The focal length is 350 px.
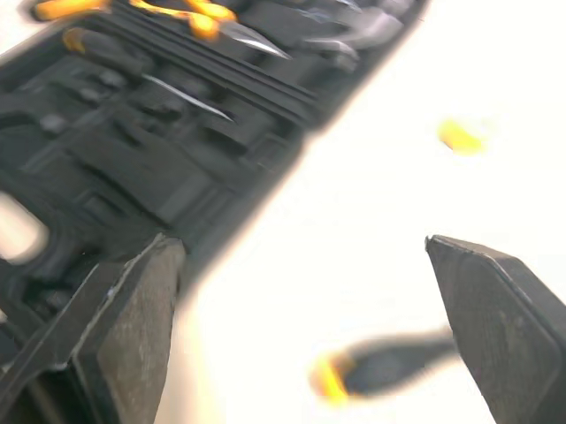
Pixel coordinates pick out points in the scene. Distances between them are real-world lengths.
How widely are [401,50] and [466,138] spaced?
3.87 inches

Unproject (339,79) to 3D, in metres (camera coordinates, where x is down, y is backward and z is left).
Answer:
(-0.095, -0.249, -0.042)

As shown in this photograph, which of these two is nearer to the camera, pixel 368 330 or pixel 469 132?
pixel 368 330

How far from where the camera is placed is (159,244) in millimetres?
88

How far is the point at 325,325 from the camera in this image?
177 millimetres

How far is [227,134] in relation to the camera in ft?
0.74

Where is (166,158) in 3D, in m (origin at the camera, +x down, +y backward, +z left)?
(-0.033, -0.218, 0.072)

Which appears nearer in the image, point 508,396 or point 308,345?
point 508,396

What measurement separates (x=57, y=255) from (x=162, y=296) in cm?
13.7

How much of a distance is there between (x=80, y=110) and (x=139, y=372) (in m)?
0.24

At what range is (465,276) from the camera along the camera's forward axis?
8.0 centimetres

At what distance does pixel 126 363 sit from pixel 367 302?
0.14m

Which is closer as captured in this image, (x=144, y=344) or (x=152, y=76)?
(x=144, y=344)

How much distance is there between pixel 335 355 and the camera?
169 millimetres

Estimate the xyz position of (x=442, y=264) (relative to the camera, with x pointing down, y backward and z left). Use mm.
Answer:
(14, -91, -43)

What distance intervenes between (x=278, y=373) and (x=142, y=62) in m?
0.24

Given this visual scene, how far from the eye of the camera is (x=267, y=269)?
19.4 centimetres

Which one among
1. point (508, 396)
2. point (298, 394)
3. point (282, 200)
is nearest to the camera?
point (508, 396)

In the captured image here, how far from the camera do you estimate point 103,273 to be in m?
0.07

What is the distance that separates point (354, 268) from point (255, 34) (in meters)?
0.20

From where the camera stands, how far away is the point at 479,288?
7.4 cm

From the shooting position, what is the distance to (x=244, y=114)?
23.3 cm

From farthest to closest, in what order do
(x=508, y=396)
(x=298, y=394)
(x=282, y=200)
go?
(x=282, y=200), (x=298, y=394), (x=508, y=396)
